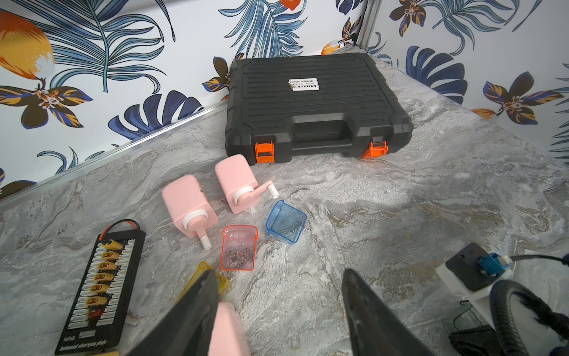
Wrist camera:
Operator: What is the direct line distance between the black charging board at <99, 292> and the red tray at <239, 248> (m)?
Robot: 0.197 m
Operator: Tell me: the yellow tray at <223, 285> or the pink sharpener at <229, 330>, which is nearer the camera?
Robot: the pink sharpener
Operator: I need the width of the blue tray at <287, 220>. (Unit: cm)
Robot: 6.4 cm
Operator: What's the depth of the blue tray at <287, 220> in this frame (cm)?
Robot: 35.6 cm
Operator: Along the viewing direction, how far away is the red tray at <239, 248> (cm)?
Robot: 33.1 cm
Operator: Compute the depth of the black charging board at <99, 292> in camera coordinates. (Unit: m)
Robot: 0.280 m
